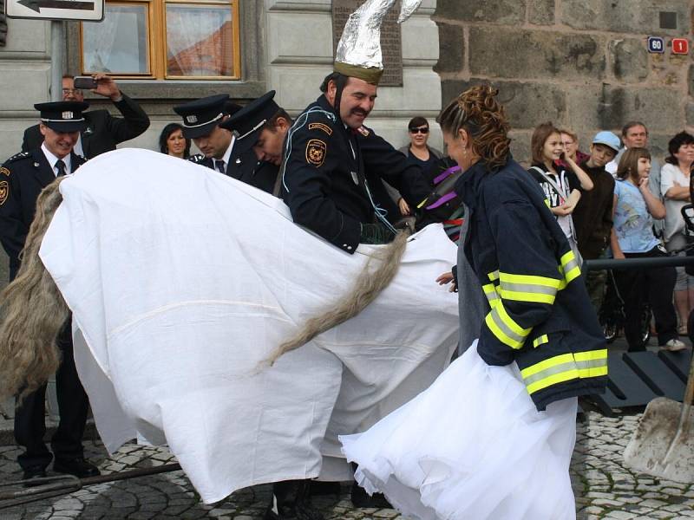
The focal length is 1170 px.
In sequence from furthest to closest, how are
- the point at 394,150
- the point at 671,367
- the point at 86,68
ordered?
the point at 86,68 → the point at 671,367 → the point at 394,150

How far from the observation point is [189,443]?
443 centimetres

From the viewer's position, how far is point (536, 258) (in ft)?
12.9

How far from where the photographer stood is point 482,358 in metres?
4.10

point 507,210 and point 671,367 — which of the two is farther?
point 671,367

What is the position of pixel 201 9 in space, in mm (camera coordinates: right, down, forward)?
(-1227, -2114, 9906)

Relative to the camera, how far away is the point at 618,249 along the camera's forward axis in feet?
31.3

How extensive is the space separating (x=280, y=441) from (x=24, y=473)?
1865 mm

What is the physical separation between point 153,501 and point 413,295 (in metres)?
1.66

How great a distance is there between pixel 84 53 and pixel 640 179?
185 inches

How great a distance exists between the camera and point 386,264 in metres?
4.91

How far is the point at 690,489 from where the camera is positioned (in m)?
5.75

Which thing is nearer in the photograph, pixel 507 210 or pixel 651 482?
pixel 507 210

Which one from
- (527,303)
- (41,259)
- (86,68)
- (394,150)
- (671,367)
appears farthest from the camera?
(86,68)

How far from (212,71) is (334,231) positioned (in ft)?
17.7

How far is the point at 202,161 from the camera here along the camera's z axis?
6.77 meters

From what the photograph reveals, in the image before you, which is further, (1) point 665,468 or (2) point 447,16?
(2) point 447,16

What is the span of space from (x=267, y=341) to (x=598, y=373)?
1.38m

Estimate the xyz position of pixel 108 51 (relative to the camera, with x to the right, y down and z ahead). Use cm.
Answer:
(-197, -172, 967)

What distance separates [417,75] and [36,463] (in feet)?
17.6

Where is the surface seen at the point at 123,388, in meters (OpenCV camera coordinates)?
(-0.86, 0.50, 4.51)

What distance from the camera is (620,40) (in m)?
11.9

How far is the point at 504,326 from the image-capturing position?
397 cm
